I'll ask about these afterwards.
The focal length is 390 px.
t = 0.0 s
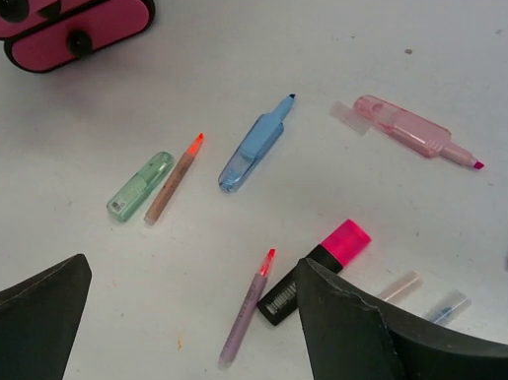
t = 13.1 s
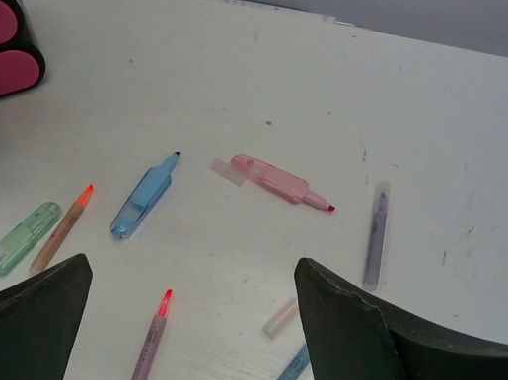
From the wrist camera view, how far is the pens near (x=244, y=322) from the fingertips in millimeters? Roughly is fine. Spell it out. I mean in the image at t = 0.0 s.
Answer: One hundred eighty-seven millimetres.
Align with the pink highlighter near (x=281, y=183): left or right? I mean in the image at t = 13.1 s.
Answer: Right.
